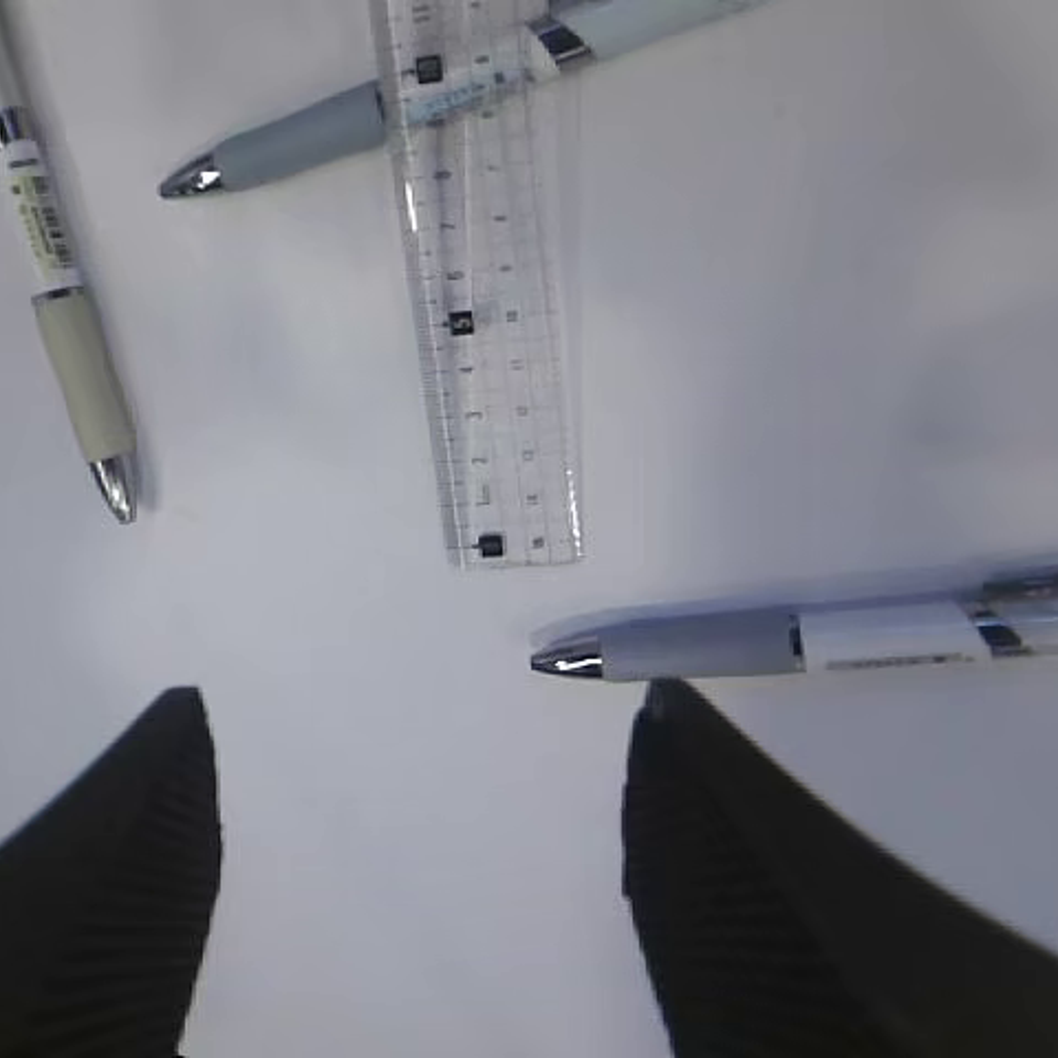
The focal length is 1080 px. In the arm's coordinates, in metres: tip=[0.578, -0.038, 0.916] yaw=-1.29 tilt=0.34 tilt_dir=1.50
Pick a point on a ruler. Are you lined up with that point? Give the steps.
Ruler: pixel (474, 225)
Spot straight below the gripper: (578, 441)
Offset right in the picture ~ -0.024 m
Offset up in the picture ~ 0.043 m
Picture right, in the arm's axes = (cos(yaw), sin(yaw)) = (cos(-1.29), sin(-1.29)) = (0.277, -0.961)
Picture up, in the arm's axes = (-sin(yaw), cos(yaw)) = (0.961, 0.277)
Move = offset right * picture right + offset up * picture up = -0.024 * (0.277, -0.961) + 0.043 * (0.961, 0.277) = (0.035, 0.035) m
Target = tip + move = (0.578, -0.038) + (0.035, 0.035) = (0.613, -0.003) m
Length of the move = sqrt(0.035**2 + 0.035**2) = 0.049 m
Lined up (within 0.02 m)? 0.049 >= 0.02, so no
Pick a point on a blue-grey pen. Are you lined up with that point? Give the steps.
Blue-grey pen: pixel (1052, 611)
Spot straight below the gripper: (578, 441)
Offset right in the picture ~ 0.091 m
Offset up in the picture ~ -0.023 m
Picture right, in the arm's axes = (cos(yaw), sin(yaw)) = (cos(-1.29), sin(-1.29)) = (0.277, -0.961)
Picture up, in the arm's axes = (-sin(yaw), cos(yaw)) = (0.961, 0.277)
Move = offset right * picture right + offset up * picture up = 0.091 * (0.277, -0.961) + (-0.023) * (0.961, 0.277) = (0.003, -0.094) m
Target = tip + move = (0.578, -0.038) + (0.003, -0.094) = (0.581, -0.132) m
Length of the move = sqrt(0.003**2 + (-0.094)**2) = 0.094 m
Lined up (within 0.02 m)? 0.094 >= 0.02, so no
